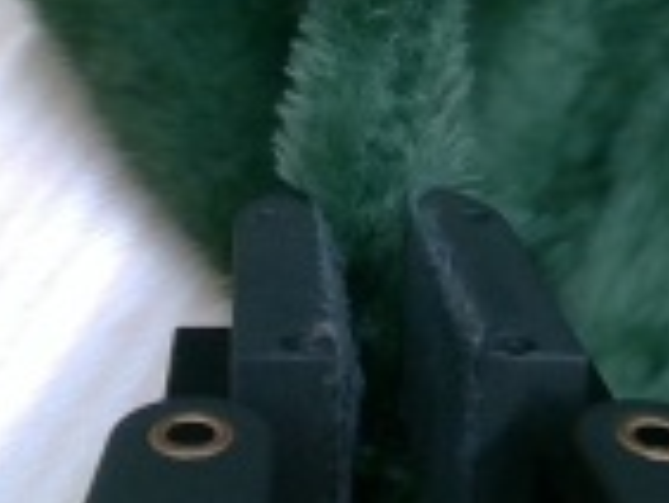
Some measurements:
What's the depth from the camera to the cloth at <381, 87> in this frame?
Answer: 3.8 inches
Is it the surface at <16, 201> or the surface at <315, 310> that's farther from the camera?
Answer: the surface at <16, 201>
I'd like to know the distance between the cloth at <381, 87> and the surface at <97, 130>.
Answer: 2.0 inches
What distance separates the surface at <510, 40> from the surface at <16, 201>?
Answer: 2.5 inches
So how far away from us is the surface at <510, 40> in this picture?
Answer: 4.8 inches
